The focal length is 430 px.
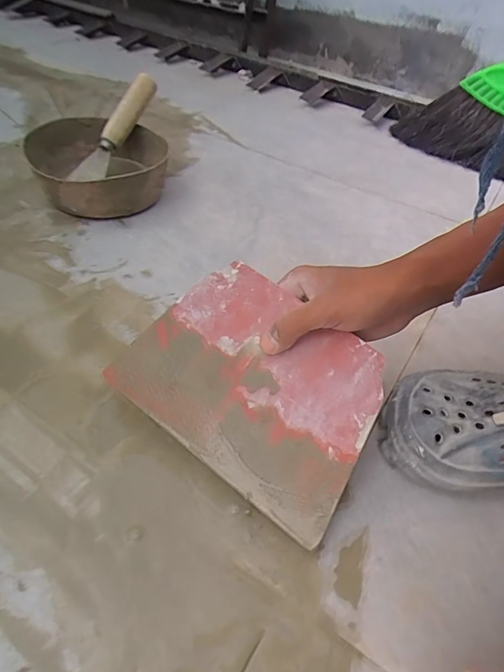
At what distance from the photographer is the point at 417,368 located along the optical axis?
455 millimetres

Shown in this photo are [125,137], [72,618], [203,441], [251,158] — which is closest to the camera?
[72,618]

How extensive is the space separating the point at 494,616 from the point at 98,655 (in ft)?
0.85

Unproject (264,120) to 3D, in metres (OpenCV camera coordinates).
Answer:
(0.025, -0.428, 0.853)

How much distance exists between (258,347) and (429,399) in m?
0.15

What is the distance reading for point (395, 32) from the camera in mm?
1070

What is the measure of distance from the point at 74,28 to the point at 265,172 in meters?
0.83

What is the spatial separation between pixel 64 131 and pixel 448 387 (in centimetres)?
60.9

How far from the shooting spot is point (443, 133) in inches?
33.10

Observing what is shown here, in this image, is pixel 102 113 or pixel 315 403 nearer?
pixel 315 403

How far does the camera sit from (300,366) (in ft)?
1.08

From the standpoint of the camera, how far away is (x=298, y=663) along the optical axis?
0.27m

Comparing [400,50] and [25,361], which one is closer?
[25,361]

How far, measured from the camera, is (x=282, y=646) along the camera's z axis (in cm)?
27.2

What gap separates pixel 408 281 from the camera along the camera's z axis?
1.073 feet

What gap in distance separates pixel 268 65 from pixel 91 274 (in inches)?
33.59

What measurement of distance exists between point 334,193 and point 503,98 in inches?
16.56

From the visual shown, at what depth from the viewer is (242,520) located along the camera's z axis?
32.1 cm

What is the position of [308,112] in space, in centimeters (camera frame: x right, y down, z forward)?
(12.2, -48.4, 93.0)

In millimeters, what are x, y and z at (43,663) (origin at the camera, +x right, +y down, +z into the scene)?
(-124, 195, 256)

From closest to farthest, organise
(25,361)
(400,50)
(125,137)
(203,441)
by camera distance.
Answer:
(203,441) < (25,361) < (125,137) < (400,50)

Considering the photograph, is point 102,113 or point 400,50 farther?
point 400,50

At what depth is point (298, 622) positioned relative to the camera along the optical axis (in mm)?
281
